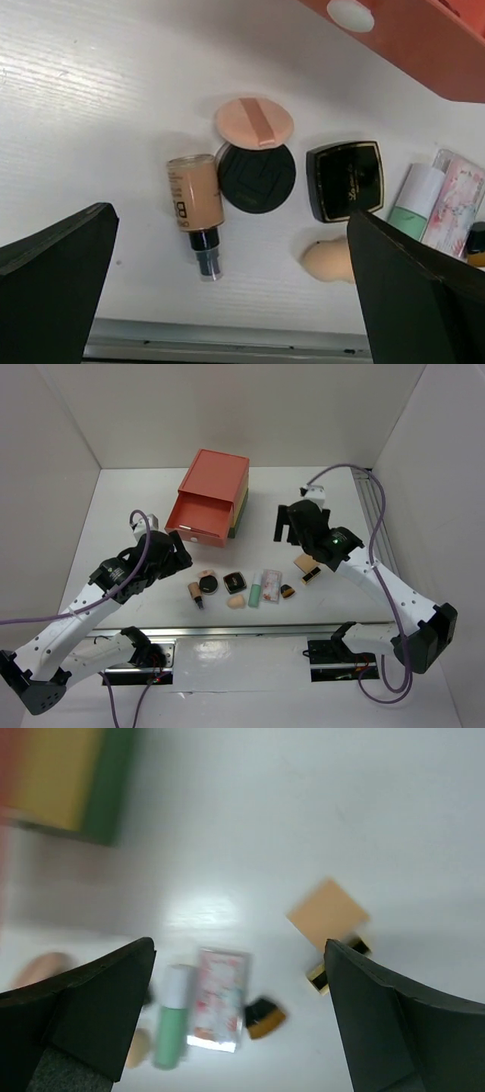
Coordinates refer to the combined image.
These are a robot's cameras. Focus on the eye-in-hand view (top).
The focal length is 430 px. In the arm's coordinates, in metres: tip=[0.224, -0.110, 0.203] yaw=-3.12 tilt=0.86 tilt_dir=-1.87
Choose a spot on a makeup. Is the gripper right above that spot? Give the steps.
Makeup: pixel (257, 178)
Going straight down, the gripper lands at: (152, 169)
Offset right in the picture ≈ 0.076 m
Offset up in the picture ≈ -0.006 m
Picture right, in the arm's axes = (cos(yaw), sin(yaw)) = (cos(-3.12), sin(-3.12)) = (-1.000, -0.022)
Picture up, in the arm's axes = (-sin(yaw), cos(yaw)) = (0.022, -1.000)
Move = offset right × picture right + offset up × picture up = 0.076 × (-1.000, -0.022) + (-0.006) × (0.022, -1.000) = (-0.076, 0.004) m
New position = tip + move = (0.224, -0.110) + (-0.076, 0.004) = (0.148, -0.106) m
Distance to move = √((-0.076)² + 0.004²) = 0.076 m
Lined up (within 0.02 m)? 0.076 ≥ 0.02, so no
